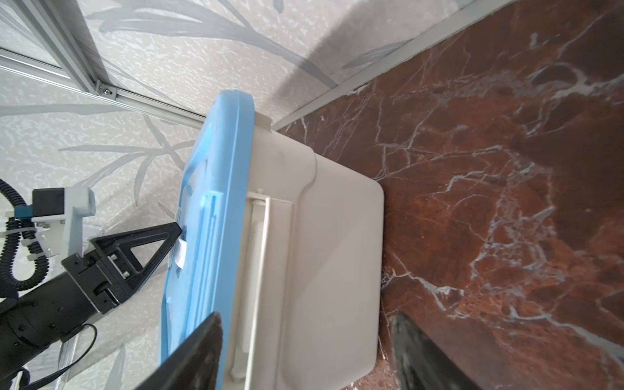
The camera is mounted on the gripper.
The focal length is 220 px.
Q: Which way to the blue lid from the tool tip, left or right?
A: left
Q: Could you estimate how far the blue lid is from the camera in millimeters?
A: ~131 mm
